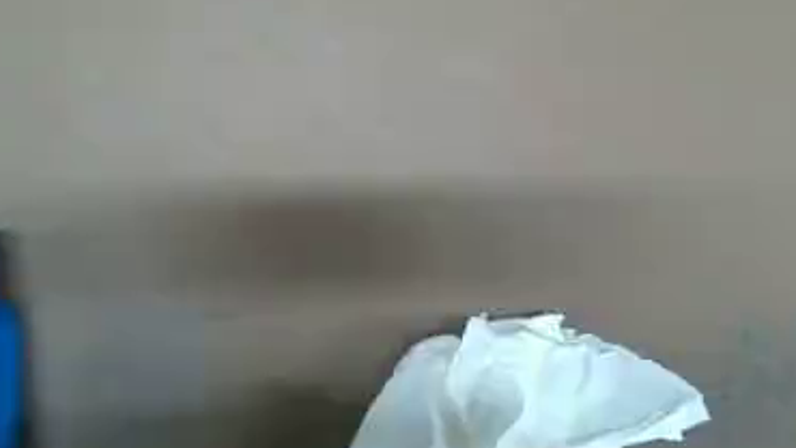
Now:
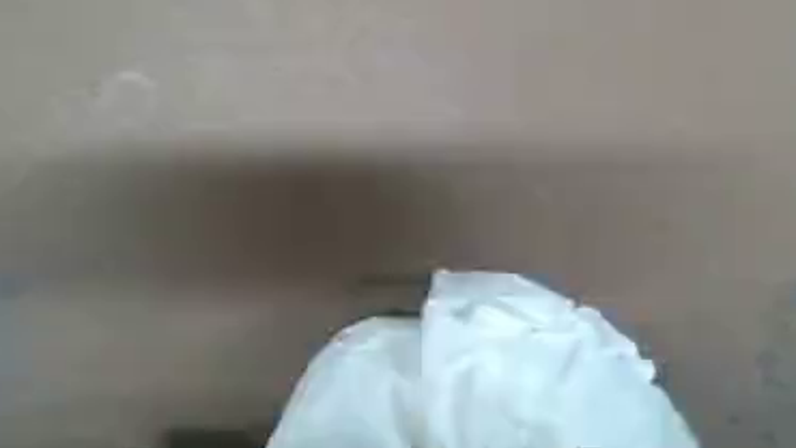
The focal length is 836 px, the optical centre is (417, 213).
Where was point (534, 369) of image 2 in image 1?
[561, 376]
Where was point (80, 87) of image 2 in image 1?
[257, 172]
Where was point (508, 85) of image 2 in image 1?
[547, 180]
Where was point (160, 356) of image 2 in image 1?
[300, 359]
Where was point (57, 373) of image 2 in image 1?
[230, 368]
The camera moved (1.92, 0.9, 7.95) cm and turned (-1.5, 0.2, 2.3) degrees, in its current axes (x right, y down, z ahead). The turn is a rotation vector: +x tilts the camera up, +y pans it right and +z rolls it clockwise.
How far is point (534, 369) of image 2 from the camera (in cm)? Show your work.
In image 1: (561, 376)
Lens distortion: small
Corrected for the turn = (561, 376) rotated by (1.5, -0.2, -2.3) degrees = (563, 347)
Parallax in x = 563 − 534 = 29 px
Pixels from centre = 563 − 417 = 146 px
Depth = (focal length × move right − pixels from centre × move ahead) ÷ parallax = (836 × 1.92 − 146 × 7.95) ÷ 29 = (1605.12 − 1160.7) ÷ 29 = 444.42 ÷ 29 = 15.3 cm
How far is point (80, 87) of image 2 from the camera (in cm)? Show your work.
In image 1: (257, 172)
Lens distortion: small
Corrected for the turn = (257, 172) rotated by (1.5, -0.2, -2.3) degrees = (252, 157)
Parallax in x = 252 − 80 = 172 px
Pixels from centre = 252 − 417 = -165 px
Depth = (focal length × move right − pixels from centre × move ahead) ÷ parallax = (836 × 1.92 − (-165) × 7.95) ÷ 172 = (1605.12 − (-1311.75)) ÷ 172 = 2916.87 ÷ 172 = 17.0 cm
